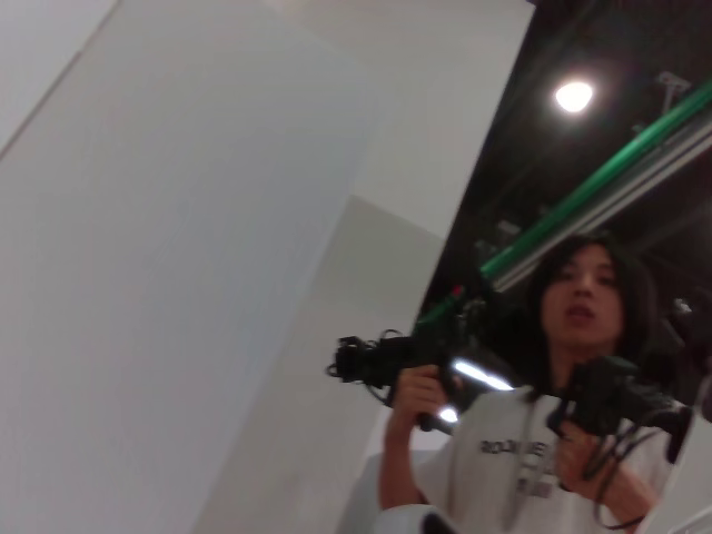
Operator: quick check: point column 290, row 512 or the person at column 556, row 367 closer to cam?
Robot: the person at column 556, row 367
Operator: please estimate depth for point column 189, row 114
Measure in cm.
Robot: ~80.1cm
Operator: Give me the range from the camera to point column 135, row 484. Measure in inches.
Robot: ~27.2in
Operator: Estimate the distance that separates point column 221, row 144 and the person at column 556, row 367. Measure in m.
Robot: ~0.682m
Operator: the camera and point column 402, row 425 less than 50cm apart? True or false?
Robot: false
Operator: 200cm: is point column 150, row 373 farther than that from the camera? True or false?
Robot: false
